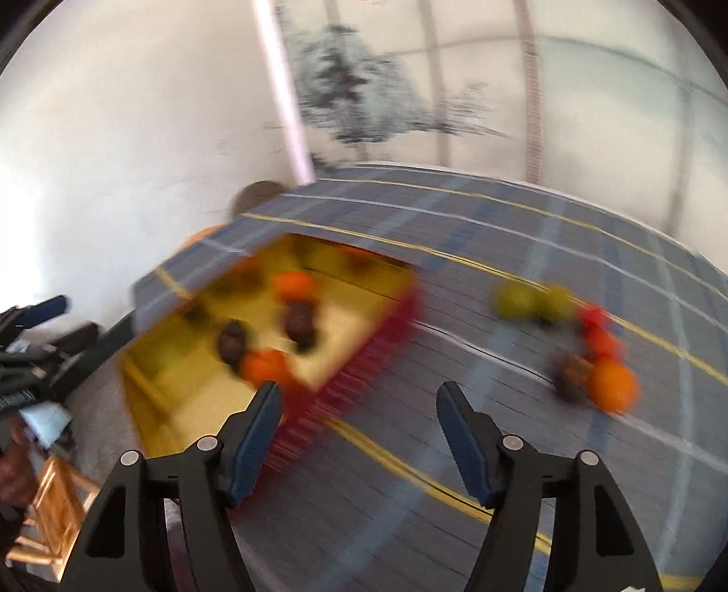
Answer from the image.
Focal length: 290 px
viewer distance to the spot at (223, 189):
150 cm.
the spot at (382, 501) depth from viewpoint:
13 cm.
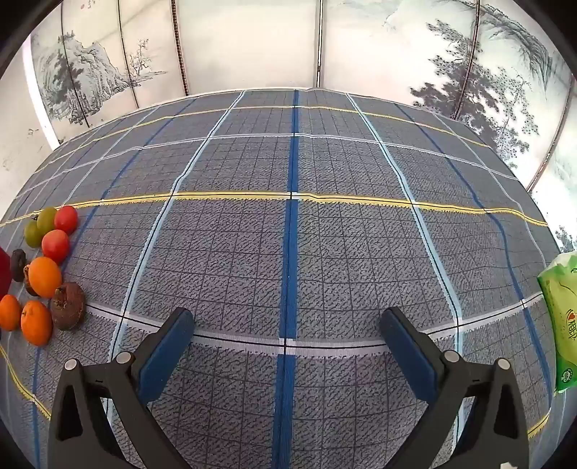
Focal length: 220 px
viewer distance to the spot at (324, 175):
18 cm.
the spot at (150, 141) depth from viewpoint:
25 cm.
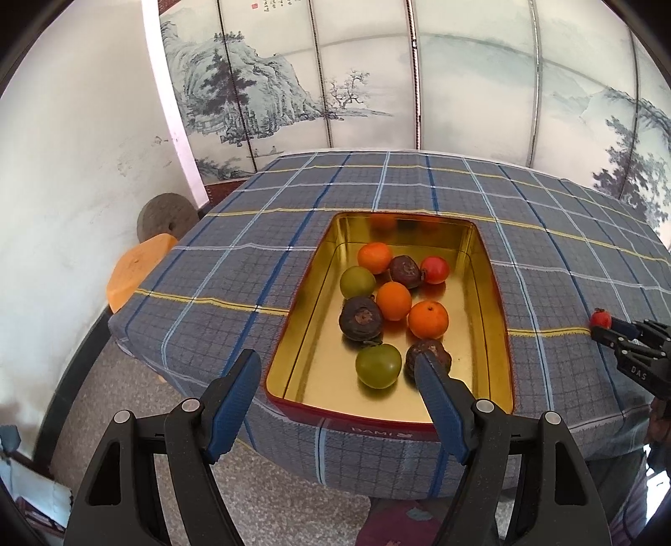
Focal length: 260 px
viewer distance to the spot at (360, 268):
26 cm.
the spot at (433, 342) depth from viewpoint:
20 cm.
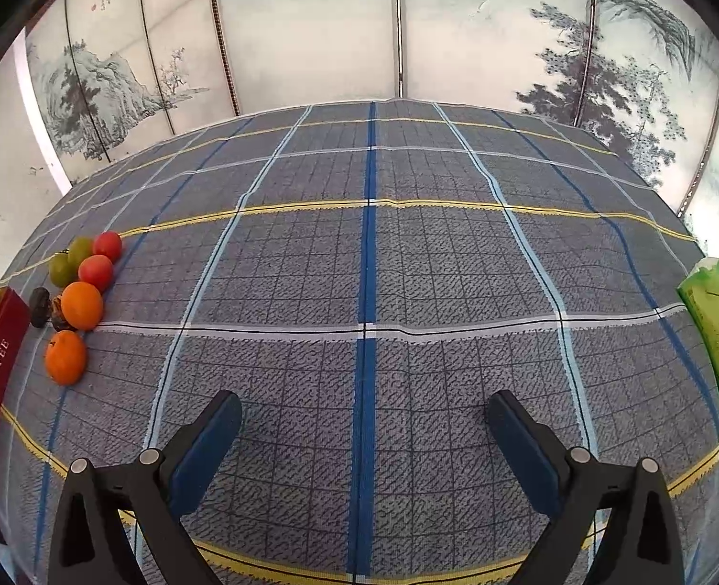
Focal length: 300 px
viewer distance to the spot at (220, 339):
14 cm.
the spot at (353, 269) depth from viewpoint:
16 cm.
